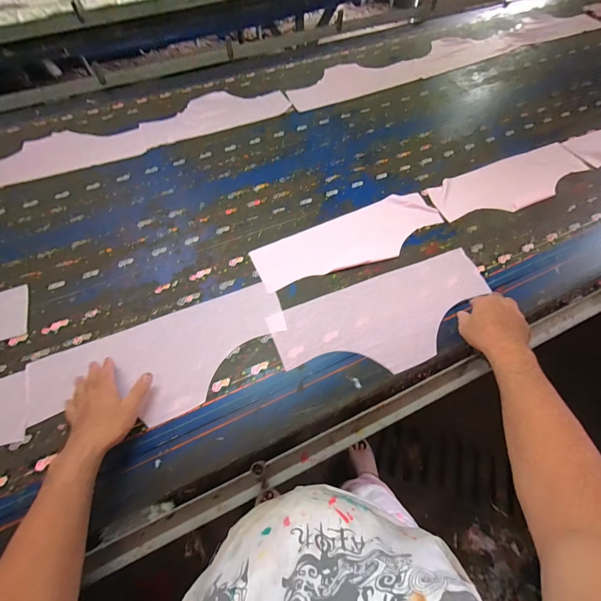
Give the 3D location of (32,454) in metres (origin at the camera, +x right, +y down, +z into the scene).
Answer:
(-0.448, 0.257, 0.503)

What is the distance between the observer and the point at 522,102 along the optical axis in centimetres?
95.0

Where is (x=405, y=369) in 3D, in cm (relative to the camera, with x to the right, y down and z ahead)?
(20.6, 13.4, 57.5)

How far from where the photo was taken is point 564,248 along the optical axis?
27.21 inches

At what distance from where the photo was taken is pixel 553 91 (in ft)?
3.196

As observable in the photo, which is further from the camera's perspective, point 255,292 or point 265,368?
point 255,292

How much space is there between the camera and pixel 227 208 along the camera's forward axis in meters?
0.745

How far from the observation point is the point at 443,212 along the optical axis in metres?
0.736

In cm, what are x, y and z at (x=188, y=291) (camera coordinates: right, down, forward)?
(-24.3, -1.9, 64.5)

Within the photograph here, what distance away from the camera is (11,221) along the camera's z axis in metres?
0.727

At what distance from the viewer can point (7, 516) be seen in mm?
470

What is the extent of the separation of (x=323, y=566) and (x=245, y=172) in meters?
0.823

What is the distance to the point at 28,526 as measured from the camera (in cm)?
35.0

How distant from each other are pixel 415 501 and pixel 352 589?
121.7 cm

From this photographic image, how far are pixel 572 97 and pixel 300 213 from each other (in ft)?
3.318

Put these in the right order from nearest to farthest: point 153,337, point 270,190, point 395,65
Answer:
1. point 153,337
2. point 270,190
3. point 395,65

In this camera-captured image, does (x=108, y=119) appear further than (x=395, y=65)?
No

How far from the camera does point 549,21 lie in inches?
46.37

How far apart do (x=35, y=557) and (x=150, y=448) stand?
18.5cm

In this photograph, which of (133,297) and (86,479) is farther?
(133,297)

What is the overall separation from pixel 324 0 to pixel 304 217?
4.744 feet

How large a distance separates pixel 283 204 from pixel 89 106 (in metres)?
0.726

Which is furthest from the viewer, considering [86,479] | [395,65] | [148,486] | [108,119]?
[395,65]
